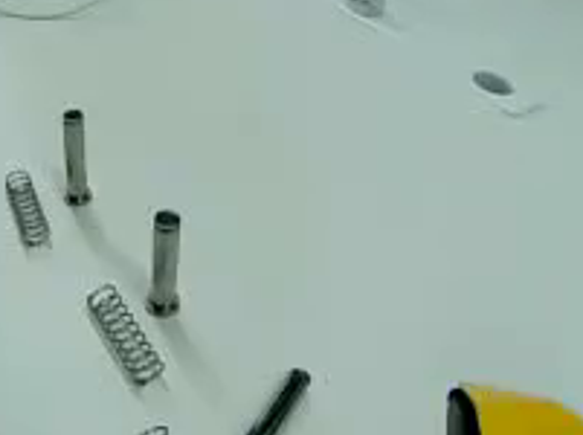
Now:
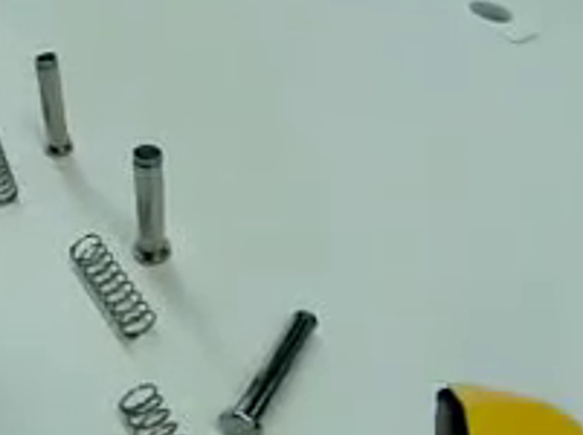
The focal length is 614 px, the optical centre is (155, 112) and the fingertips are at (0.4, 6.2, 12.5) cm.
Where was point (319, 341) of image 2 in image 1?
[311, 398]
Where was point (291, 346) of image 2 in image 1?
[286, 400]
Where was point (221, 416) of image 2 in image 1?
out of view
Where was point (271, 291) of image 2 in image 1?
[271, 347]
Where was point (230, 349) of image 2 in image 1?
[230, 399]
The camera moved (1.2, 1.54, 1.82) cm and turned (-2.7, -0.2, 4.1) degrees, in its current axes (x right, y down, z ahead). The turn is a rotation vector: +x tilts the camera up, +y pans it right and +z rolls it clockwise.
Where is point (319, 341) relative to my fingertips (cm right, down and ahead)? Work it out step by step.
Same point in image 1: (311, 398)
Lens distortion: too large to triangulate
Depth by eye ≈ 22.7 cm
Right of the camera ≈ 6.6 cm
Down from the camera ≈ 9.2 cm
Offset = (right, down, depth) - fingertips = (6.6, 9.2, 22.7) - (0.4, 6.2, 12.5) = (6.2, 3.0, 10.2) cm
Between the fingers? no
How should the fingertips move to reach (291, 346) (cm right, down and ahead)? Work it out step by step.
Same point in image 1: (286, 400)
Lens distortion: too large to triangulate
Depth by eye ≈ 21.8 cm
Right of the camera ≈ 5.2 cm
Down from the camera ≈ 8.9 cm
Offset = (right, down, depth) - fingertips = (5.2, 8.9, 21.8) - (0.4, 6.2, 12.5) = (4.8, 2.7, 9.3) cm
Between the fingers? no
